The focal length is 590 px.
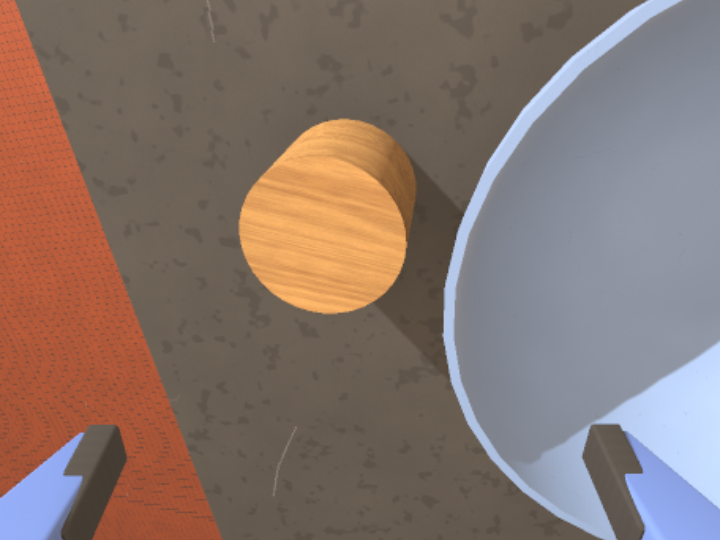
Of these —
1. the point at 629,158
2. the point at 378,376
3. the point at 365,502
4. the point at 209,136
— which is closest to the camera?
the point at 629,158

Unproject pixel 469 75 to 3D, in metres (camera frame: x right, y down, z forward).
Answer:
(0.038, -0.068, 0.206)

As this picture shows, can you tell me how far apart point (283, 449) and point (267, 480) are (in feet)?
0.08

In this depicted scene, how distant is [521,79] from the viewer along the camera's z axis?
0.20m

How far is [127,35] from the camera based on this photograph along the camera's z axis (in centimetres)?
21.7

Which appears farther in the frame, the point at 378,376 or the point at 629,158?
the point at 378,376

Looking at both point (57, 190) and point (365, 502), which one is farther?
point (57, 190)

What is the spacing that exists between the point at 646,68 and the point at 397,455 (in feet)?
0.66

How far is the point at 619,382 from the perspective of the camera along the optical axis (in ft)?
0.76

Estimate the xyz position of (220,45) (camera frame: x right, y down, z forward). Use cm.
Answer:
(-5.0, -8.0, 21.4)

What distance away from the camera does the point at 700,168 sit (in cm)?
20.4

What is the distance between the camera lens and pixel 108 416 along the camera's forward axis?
123.2 cm

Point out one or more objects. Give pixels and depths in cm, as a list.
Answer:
- cylinder (330,218): 18.3 cm
- bowl (633,261): 22.3 cm

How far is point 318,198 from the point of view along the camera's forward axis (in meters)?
0.18

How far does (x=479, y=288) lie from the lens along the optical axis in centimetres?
19.7

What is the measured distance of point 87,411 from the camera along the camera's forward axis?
1234mm

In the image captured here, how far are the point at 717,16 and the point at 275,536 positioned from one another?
0.31 m

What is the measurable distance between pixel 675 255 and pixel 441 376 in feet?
0.35
